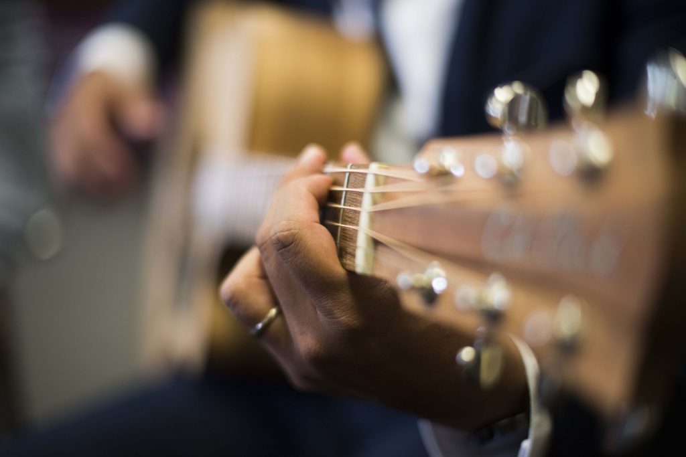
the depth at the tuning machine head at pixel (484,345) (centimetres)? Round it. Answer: 33 cm or so.
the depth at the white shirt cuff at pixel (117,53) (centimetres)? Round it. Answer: 96 cm or so.
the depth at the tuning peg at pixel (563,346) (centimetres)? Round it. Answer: 33 cm or so.
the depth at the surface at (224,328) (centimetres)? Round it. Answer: 76 cm or so.
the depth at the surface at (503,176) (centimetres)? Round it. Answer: 34 cm or so.
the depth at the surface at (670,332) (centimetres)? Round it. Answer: 30 cm or so.
